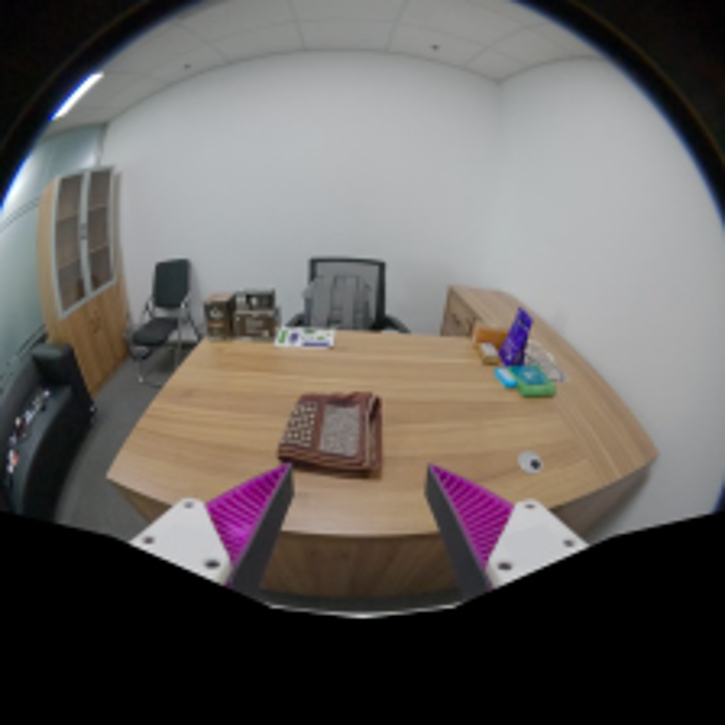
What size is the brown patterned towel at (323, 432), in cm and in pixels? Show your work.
Physical size ≈ 19.0 cm
Endpoints: (286, 432), (380, 432)
Apparent size = 380 - 286 = 94 px
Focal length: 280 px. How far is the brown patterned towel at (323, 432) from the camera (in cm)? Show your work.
Depth = focal length · physical size / apparent size = 280 · 19.0 / 94 = 56.6 cm
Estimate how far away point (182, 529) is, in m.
0.071
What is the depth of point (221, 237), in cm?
173.1
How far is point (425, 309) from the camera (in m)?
2.114
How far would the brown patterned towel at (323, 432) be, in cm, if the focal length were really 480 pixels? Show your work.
Depth = focal length · physical size / apparent size = 480 · 19.0 / 94 = 97.0 cm
